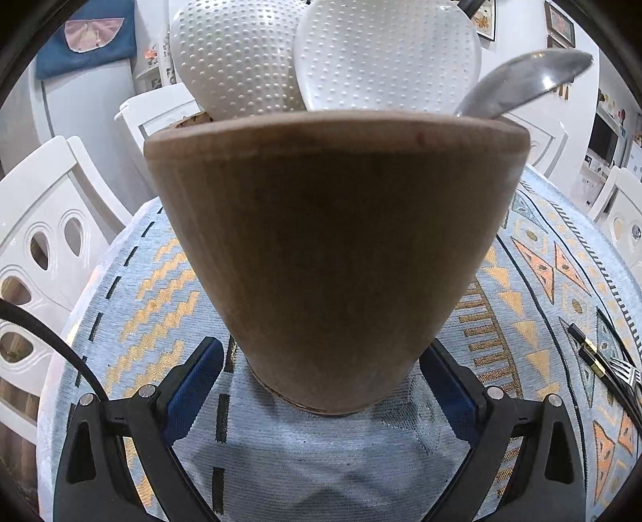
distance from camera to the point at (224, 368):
0.12 m
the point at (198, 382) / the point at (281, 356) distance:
0.05 m
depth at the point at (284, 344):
0.06 m
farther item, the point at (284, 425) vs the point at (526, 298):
the point at (526, 298)
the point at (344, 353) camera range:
0.06 m
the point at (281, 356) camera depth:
0.07 m
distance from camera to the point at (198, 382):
0.08 m
